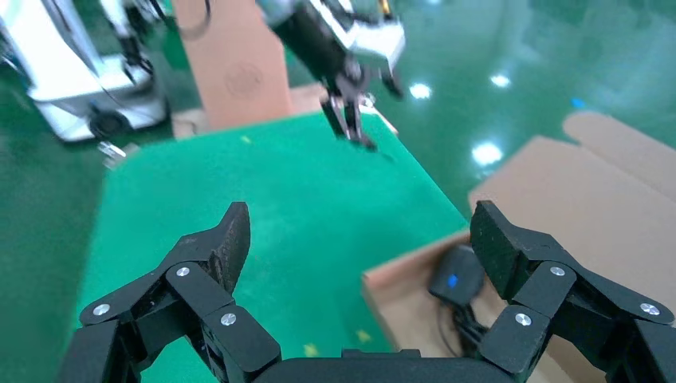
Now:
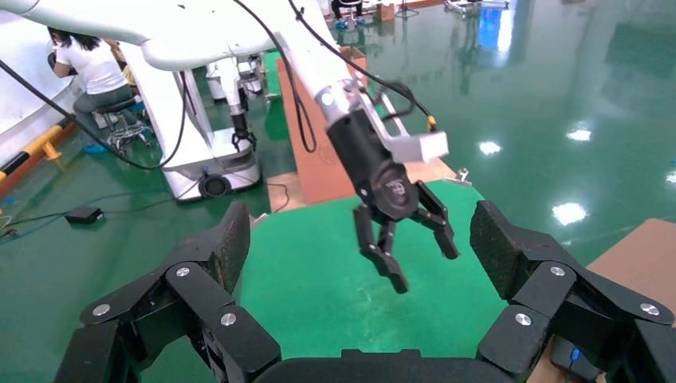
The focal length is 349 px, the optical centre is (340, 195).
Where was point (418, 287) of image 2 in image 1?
[319, 232]
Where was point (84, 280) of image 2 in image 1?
out of view
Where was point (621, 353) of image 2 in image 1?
on the gripper
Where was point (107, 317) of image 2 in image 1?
on the gripper
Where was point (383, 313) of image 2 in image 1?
[275, 262]
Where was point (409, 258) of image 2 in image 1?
[312, 201]
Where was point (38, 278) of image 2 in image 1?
out of view
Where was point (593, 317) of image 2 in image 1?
on the gripper
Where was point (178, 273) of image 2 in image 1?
on the gripper
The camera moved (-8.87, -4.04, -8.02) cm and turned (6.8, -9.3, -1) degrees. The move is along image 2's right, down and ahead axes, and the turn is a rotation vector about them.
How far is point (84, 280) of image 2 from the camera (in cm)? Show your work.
In image 1: out of view, so can't triangulate
Depth by eye ≈ 78.9 cm
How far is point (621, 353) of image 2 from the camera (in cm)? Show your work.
In image 1: it moves with the camera, so can't triangulate
Depth by eye ≈ 8.9 cm
